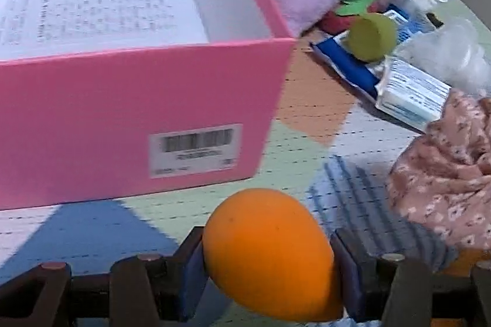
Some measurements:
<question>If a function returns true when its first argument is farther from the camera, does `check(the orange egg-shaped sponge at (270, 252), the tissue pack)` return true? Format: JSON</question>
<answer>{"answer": "no"}</answer>
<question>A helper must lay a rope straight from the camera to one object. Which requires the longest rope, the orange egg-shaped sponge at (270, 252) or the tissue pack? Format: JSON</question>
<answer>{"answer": "the tissue pack"}</answer>
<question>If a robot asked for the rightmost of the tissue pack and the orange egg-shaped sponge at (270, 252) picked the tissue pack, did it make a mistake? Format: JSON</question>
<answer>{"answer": "no"}</answer>
